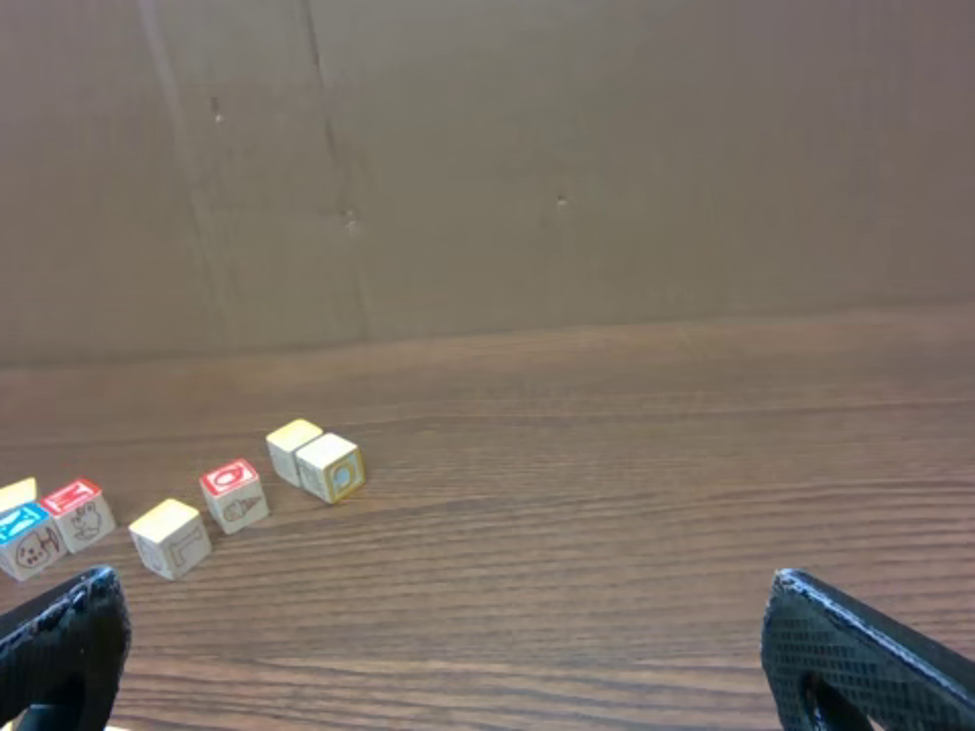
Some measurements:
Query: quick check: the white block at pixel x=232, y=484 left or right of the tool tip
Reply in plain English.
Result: With respect to the fingers, the white block at pixel x=232, y=484 is located on the left.
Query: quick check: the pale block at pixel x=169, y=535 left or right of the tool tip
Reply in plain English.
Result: With respect to the fingers, the pale block at pixel x=169, y=535 is located on the left.
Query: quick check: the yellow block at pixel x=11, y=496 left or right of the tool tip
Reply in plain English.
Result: With respect to the fingers, the yellow block at pixel x=11, y=496 is located on the left.
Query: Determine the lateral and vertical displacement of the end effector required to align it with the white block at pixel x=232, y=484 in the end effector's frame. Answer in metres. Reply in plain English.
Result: In the gripper's own frame, pointing the fingers straight at the white block at pixel x=232, y=484 calls for a shift of 0.131 metres left and 0.166 metres down.
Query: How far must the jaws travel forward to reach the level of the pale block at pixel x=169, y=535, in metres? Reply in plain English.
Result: Projected onto the approach axis, the distance from the fingertips to the pale block at pixel x=169, y=535 comes to 0.224 metres.
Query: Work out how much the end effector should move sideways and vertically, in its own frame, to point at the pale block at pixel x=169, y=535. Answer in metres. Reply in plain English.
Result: To center the pale block at pixel x=169, y=535 on the tool axis, the gripper moves 0.155 metres left and 0.171 metres down.
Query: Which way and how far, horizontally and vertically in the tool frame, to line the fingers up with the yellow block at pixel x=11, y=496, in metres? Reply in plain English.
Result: The alignment correction needed for the yellow block at pixel x=11, y=496 in the gripper frame is 0.282 metres left and 0.185 metres down.
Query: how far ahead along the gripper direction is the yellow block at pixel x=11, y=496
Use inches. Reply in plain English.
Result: The remaining forward travel before the fingers are even with the yellow block at pixel x=11, y=496 is 10.9 inches.
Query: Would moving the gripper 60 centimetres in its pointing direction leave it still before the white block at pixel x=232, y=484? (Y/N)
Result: N
